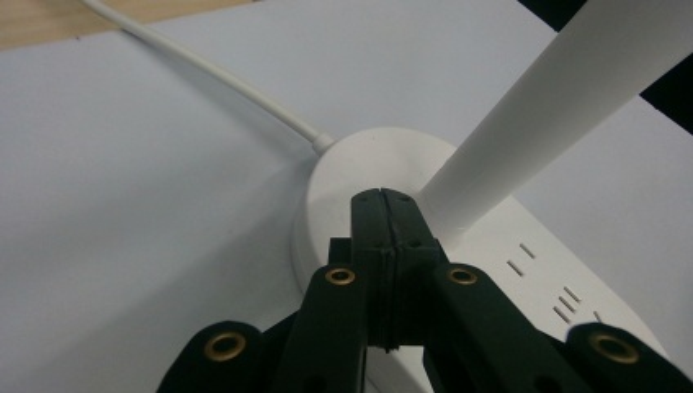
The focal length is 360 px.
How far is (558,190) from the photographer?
0.228m

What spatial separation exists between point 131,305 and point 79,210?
4.3 cm

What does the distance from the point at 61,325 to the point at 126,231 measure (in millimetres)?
36

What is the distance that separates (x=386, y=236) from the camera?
0.082 meters

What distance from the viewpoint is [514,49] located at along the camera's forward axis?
0.312 m

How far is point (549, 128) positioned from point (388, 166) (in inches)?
2.81

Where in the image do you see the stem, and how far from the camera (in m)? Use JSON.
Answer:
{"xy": [540, 105], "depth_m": 0.084}

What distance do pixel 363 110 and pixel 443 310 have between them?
0.163m

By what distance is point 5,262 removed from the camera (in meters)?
0.117

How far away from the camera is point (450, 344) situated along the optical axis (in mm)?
64

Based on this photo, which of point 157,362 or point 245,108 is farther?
point 245,108

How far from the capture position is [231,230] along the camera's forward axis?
146 millimetres

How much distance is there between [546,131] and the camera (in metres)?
0.087

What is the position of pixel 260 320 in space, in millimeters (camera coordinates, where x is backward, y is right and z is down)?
(-131, -32, 46)

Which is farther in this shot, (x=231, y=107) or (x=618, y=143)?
(x=618, y=143)

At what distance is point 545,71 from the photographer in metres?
0.081

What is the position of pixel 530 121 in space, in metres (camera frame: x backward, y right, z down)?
(-0.088, 0.046, -0.019)

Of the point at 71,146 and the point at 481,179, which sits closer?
the point at 481,179
